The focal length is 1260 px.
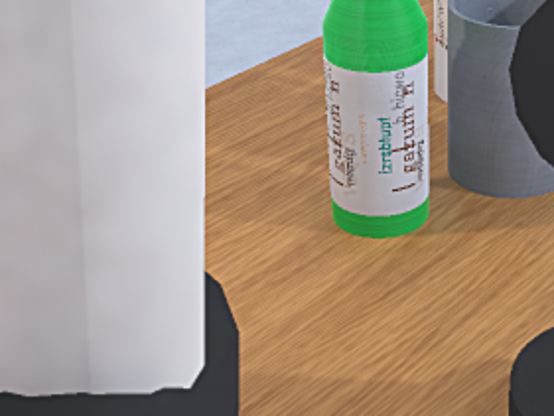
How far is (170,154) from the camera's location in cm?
30.5

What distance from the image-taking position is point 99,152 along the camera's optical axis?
292 mm

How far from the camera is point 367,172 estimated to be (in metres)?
0.71

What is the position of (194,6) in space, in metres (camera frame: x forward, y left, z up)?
(0.297, 0.019, 0.046)

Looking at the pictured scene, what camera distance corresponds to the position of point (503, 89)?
0.72m

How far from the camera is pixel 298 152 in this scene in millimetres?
829

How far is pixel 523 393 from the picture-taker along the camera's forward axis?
1.789ft

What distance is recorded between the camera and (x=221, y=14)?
276.1 cm

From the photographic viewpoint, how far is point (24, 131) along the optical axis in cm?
28.6

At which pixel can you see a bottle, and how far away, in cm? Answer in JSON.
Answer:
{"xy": [375, 89], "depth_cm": 68.4}
